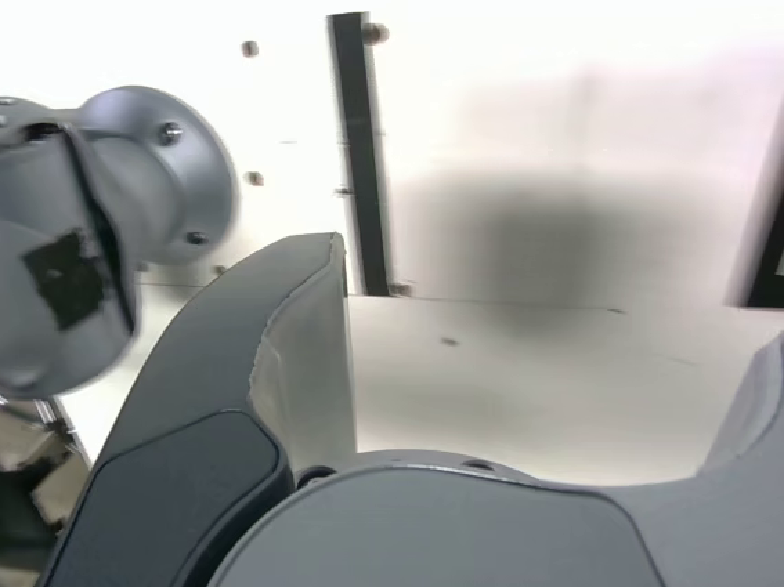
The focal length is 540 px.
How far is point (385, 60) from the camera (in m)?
0.248
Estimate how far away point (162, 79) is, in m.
0.284
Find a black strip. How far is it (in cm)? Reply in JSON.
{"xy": [351, 58], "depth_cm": 25.2}
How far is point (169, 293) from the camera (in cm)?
36.3
